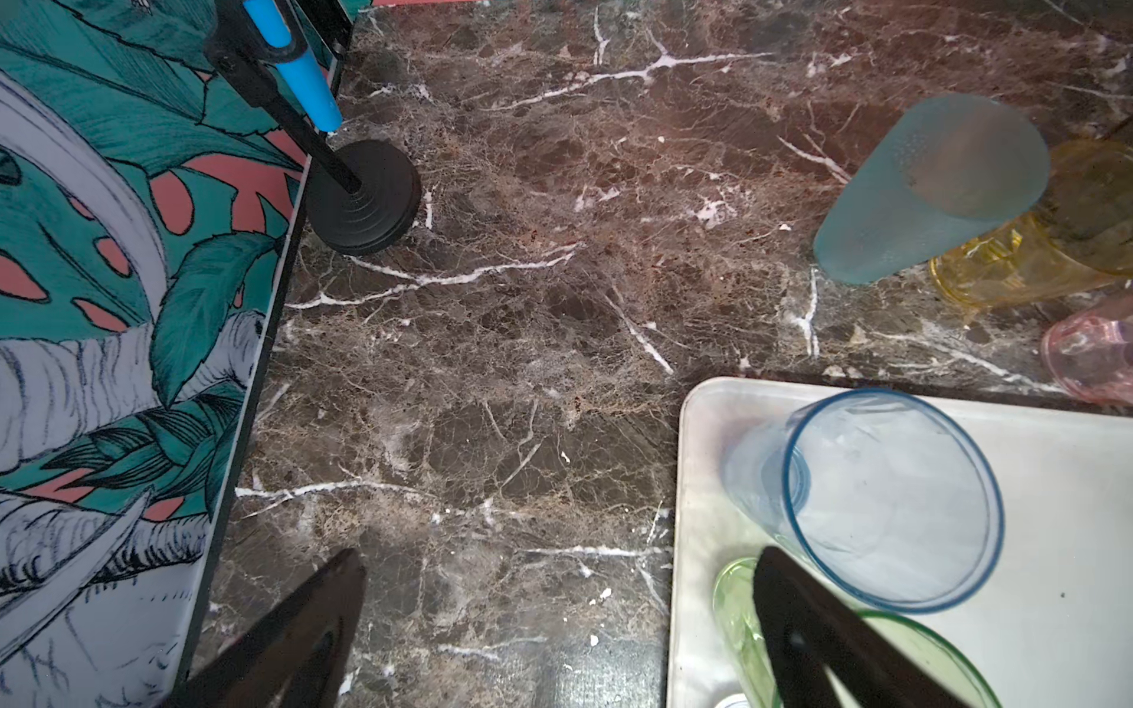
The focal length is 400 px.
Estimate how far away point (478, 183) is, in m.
0.390
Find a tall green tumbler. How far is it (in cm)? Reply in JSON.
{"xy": [958, 168], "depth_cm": 22.2}
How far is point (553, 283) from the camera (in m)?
0.357
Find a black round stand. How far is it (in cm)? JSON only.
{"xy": [360, 222], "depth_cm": 37.3}
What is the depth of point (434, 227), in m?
0.384
